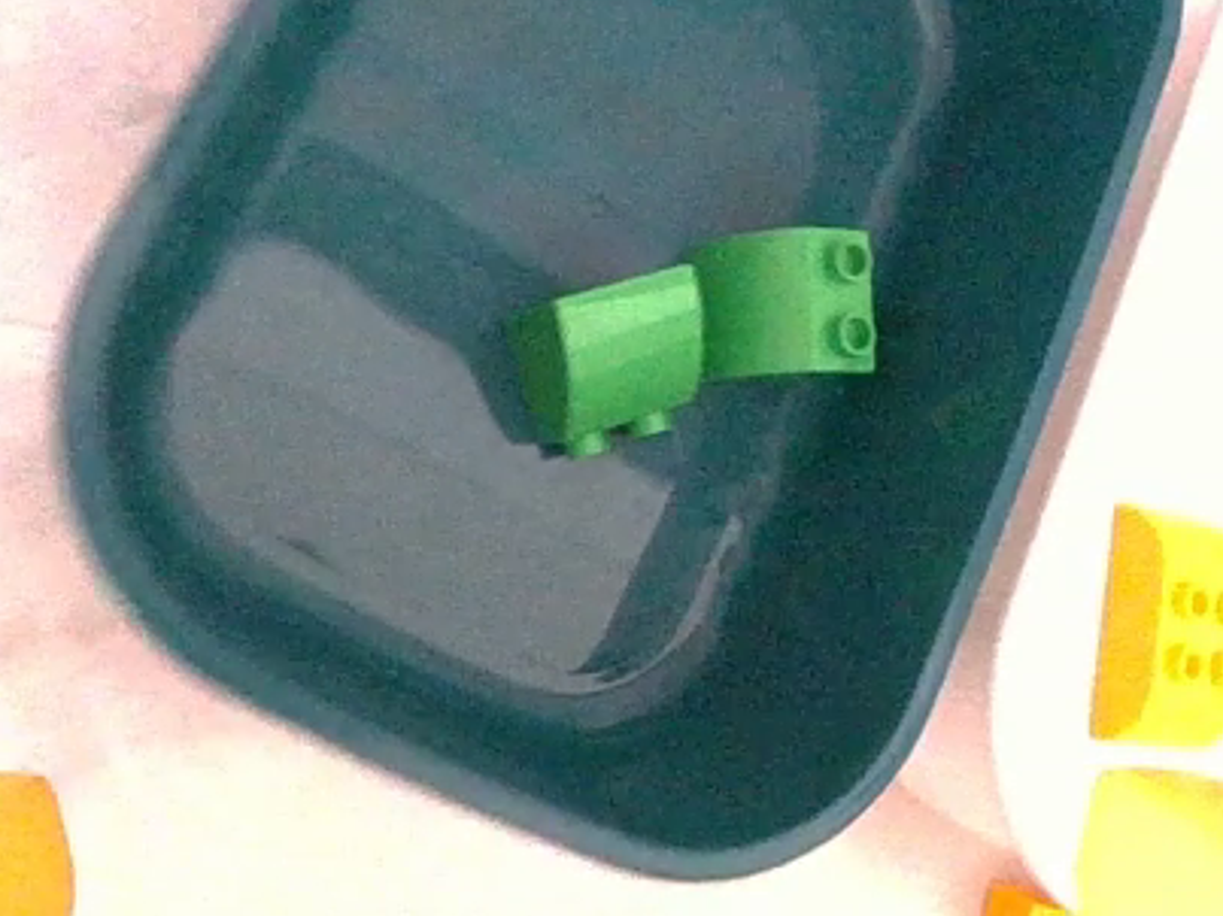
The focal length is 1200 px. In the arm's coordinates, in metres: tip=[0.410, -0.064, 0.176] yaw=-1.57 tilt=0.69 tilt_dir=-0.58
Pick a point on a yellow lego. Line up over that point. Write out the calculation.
Yellow lego: at (1169, 683)
Where the gripper would land: (310, 683)
Offset right in the picture ≈ 0.228 m
Offset up in the picture ≈ -0.020 m
Picture right, in the arm's axes = (cos(yaw), sin(yaw)) = (cos(-1.57), sin(-1.57)) = (0.001, -1.000)
Picture up, in the arm's axes = (-sin(yaw), cos(yaw)) = (1.000, 0.001)
Move = offset right × picture right + offset up × picture up = 0.228 × (0.001, -1.000) + (-0.020) × (1.000, 0.001) = (-0.020, -0.228) m
Target = tip + move = (0.410, -0.064) + (-0.020, -0.228) = (0.390, -0.292) m
Distance to move = √((-0.020)² + (-0.228)²) = 0.229 m
Lined up before the move (within 0.02 m)? 0.229 ≥ 0.02, so no
